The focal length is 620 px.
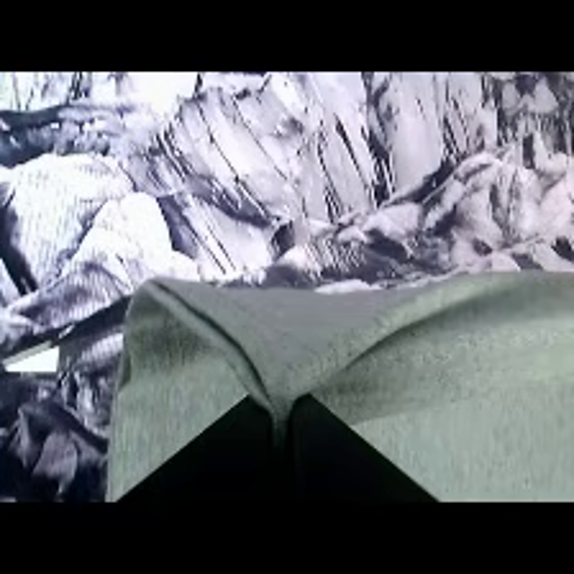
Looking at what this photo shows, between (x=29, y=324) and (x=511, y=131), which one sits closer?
(x=29, y=324)

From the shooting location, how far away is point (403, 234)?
0.360 m

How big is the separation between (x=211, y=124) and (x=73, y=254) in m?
0.093

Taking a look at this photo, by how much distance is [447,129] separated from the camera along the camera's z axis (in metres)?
0.364

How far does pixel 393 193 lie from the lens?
354 mm

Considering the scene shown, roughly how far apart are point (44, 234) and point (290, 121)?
0.137m

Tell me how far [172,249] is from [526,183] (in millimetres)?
235

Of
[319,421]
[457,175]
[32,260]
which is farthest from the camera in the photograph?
[457,175]

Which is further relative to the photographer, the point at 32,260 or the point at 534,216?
the point at 534,216

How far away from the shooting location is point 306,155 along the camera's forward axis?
0.328 m

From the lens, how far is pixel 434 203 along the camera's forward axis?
36.7 centimetres

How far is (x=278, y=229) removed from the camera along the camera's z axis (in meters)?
0.326

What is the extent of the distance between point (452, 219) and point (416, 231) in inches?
1.08

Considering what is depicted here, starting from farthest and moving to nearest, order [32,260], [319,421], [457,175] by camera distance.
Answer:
[457,175], [32,260], [319,421]

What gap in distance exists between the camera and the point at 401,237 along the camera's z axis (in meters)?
0.360

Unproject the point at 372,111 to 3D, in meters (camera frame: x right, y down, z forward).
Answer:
(0.058, -0.104, 0.342)

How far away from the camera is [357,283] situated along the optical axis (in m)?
0.352

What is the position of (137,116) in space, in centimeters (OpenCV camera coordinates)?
(-6.2, -8.5, 28.9)

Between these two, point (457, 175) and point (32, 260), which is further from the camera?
point (457, 175)

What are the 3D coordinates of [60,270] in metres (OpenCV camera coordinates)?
(-0.095, -0.013, 0.282)

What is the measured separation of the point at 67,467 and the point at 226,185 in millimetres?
157

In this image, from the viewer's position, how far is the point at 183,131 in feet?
0.980

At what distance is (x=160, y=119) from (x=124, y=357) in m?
0.115
